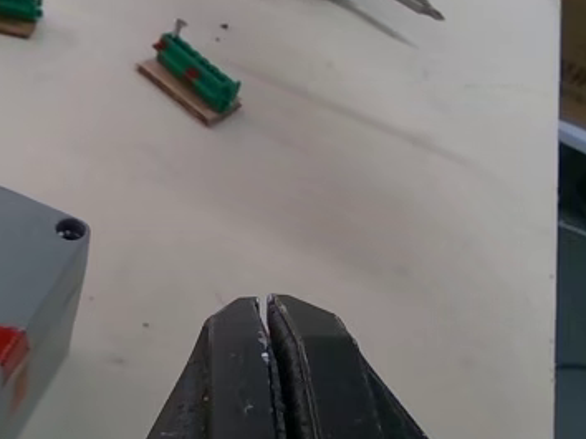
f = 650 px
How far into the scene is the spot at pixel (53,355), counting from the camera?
17.5 cm.

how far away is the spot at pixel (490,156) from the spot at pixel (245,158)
15.0 cm.

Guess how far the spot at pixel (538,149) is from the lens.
40.1 cm.

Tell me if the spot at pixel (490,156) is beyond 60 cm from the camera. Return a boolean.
False

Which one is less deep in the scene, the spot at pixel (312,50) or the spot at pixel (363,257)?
The spot at pixel (363,257).

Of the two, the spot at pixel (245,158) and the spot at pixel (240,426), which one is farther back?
The spot at pixel (245,158).

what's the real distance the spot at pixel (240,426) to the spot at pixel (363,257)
21.7 cm.

